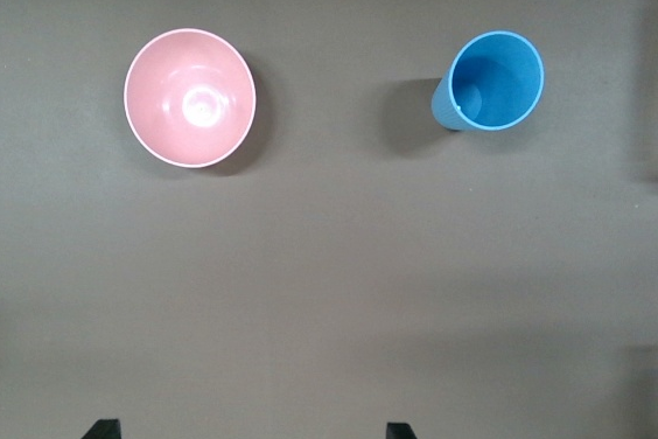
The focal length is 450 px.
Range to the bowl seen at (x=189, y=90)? 0.502m
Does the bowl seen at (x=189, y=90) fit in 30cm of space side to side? Yes
